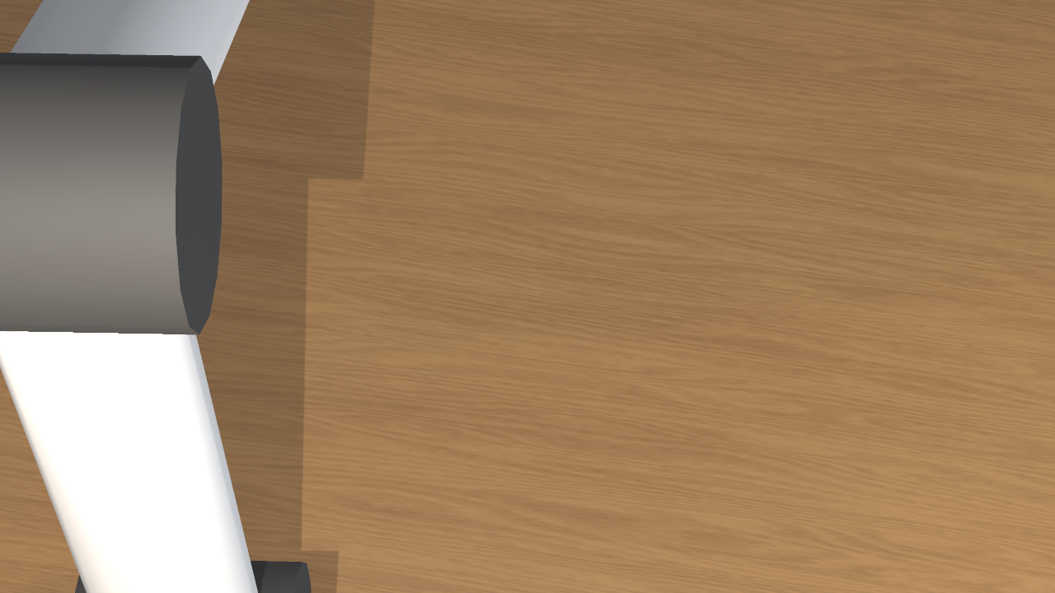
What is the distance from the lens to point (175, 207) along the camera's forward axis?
733mm

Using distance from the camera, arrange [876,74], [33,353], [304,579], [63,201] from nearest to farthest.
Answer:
[63,201] → [33,353] → [304,579] → [876,74]

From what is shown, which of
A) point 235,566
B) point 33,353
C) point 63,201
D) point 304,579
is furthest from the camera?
point 304,579

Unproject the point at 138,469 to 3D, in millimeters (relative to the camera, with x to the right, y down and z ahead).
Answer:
(-153, 68, 874)

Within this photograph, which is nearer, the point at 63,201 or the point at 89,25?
the point at 63,201

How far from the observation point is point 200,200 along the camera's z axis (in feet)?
2.562

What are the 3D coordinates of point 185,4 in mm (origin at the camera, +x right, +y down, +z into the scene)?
(-133, -114, 868)

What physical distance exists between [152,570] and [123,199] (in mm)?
257

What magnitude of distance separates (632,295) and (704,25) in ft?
0.616

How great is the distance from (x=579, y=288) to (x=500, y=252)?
52mm

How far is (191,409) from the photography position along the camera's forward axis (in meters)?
0.876

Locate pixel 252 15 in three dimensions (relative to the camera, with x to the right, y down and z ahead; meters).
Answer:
(-0.172, -0.177, 1.396)

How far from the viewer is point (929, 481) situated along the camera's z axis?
1.275 m

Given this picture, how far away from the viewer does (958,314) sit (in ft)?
4.309

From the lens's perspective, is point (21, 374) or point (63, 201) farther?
point (21, 374)

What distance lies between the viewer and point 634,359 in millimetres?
1305

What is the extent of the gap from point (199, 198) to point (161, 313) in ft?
0.152

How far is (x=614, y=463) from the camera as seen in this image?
1.282 m

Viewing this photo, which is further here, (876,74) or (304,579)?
(876,74)

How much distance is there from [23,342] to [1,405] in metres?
0.521

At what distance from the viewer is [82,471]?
0.872 meters

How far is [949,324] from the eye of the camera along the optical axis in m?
1.311

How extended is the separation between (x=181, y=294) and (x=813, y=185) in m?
0.669
